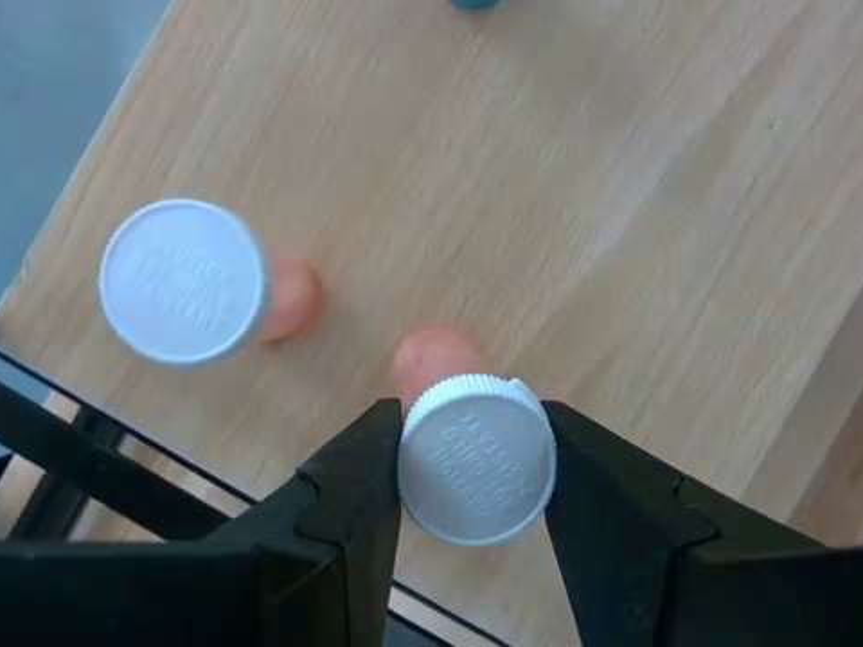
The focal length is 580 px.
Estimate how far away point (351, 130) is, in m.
0.150
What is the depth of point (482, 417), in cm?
8.7
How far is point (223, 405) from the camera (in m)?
0.153
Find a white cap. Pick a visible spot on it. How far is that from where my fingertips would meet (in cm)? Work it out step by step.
Where the fingertips would meet: at (480, 430), depth ≈ 11.0 cm
White cap: at (184, 261), depth ≈ 9.1 cm
Forward = object depth - fingertip depth = 9.1 - 11.0 = -1.9 cm
Right of the fingertips ≈ -4.8 cm
Down from the fingertips ≈ -3.0 cm
Total distance = √(forward² + right² + down²) = √((-1.9)² + (-4.8)² + (-3.0)²) = 6.0 cm
